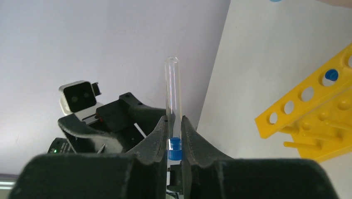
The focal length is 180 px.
Prompt: In the direction the fingers point, how far is the blue-capped tube located at 171,91 ahead of the jaws, in m?
Response: 0.010m.

